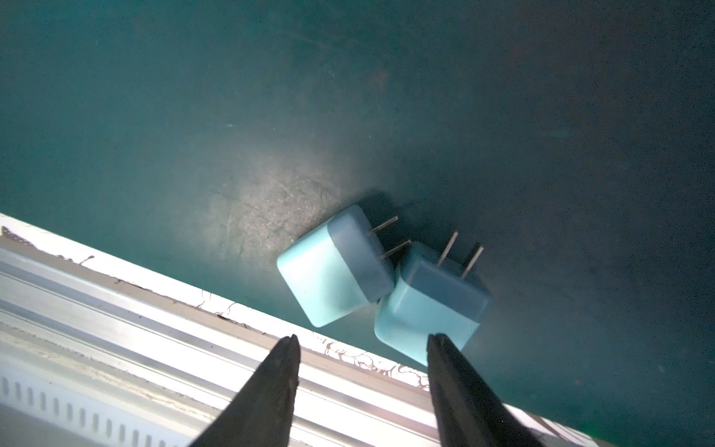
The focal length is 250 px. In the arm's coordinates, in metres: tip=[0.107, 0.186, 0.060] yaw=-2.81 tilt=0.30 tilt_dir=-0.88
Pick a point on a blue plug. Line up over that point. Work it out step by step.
Blue plug: pixel (429, 310)
Going straight down, the gripper lands at: (373, 313)
Error right in the picture ≈ 0.027 m
Error up in the picture ≈ 0.007 m
Picture right, in the arm's axes = (cos(yaw), sin(yaw)) = (cos(-2.81), sin(-2.81)) = (-0.946, -0.326)
Picture up, in the arm's axes = (-sin(yaw), cos(yaw)) = (0.326, -0.946)
Move = error right × picture right + error up × picture up = 0.027 × (-0.946, -0.326) + 0.007 × (0.326, -0.946) = (-0.023, -0.015) m
Target = tip + move = (0.107, 0.186) + (-0.023, -0.015) = (0.084, 0.171) m
Distance to move = √((-0.023)² + (-0.015)²) = 0.027 m
Lined up before moving (within 0.02 m)? 0.027 ≥ 0.02, so no
